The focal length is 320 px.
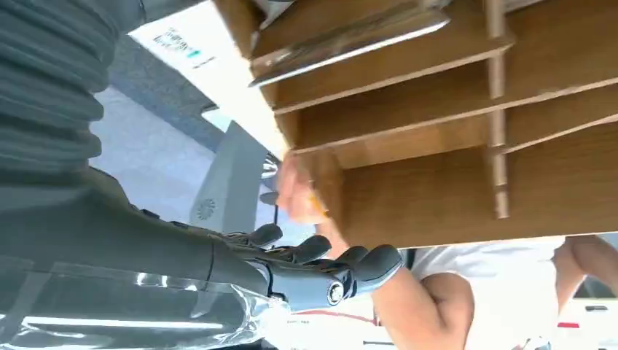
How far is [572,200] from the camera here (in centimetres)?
17.1

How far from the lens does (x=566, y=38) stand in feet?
0.437

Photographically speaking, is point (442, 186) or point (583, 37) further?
point (442, 186)

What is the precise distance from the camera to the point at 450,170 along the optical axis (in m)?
0.205

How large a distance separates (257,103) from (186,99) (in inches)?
52.73

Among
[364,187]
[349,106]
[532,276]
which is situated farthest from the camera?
[532,276]

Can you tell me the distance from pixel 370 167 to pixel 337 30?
4.75 inches

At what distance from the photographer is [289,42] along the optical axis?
135 millimetres

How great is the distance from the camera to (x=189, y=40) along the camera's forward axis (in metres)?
0.195

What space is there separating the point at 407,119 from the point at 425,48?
3.2cm

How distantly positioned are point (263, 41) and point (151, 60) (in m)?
1.373

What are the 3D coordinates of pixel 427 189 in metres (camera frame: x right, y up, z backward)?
(0.077, -0.008, -0.206)

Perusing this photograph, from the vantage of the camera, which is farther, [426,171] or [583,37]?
[426,171]

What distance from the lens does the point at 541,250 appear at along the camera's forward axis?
0.692 metres

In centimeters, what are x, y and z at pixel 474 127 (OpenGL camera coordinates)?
(10.1, 3.1, -19.1)

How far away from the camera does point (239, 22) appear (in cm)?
13.7

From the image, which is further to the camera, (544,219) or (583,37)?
(544,219)

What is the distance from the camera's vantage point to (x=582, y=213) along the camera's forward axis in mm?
166

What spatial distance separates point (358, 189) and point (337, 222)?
0.097 feet

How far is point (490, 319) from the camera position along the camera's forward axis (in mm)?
639

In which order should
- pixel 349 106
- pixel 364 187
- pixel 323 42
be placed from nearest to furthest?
pixel 323 42
pixel 349 106
pixel 364 187

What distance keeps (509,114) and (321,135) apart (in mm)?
94

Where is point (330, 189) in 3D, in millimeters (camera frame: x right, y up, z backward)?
(14, -8, -211)
